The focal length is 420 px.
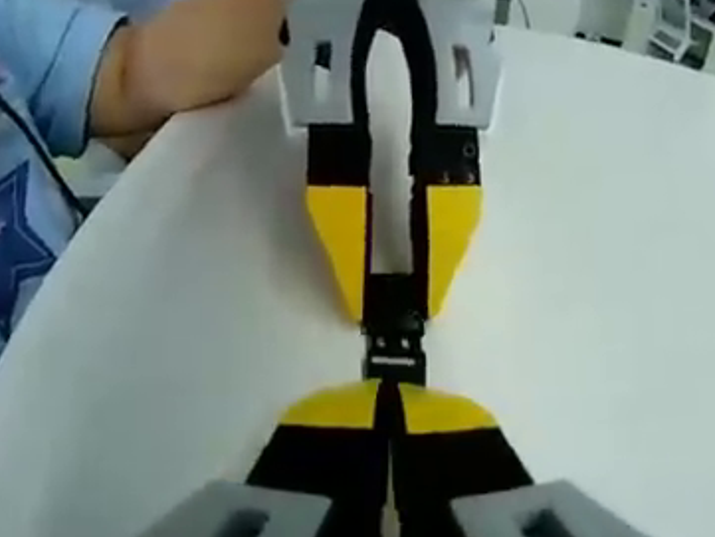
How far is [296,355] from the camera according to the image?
0.152m

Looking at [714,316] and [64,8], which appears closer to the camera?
[714,316]

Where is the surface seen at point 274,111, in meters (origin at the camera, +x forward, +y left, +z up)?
(0.290, 0.063, 0.114)

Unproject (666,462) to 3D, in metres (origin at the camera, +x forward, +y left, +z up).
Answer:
(0.111, -0.110, -0.079)

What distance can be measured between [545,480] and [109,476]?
0.143 metres

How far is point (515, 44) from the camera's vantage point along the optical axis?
1.556 ft

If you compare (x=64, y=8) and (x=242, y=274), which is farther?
(x=64, y=8)

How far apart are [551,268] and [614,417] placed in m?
0.081

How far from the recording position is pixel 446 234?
0.440ft

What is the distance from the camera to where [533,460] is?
121 mm

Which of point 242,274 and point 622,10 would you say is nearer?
point 242,274

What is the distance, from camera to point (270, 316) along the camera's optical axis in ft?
0.538

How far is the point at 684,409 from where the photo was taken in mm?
125

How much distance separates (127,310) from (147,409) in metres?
0.049

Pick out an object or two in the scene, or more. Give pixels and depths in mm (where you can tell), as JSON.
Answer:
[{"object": "light blue sleeve", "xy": [36, 40]}, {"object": "buckle", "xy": [391, 343], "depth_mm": 145}]

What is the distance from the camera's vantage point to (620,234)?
0.202 metres

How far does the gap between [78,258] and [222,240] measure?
8.1cm

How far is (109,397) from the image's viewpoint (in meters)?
0.132
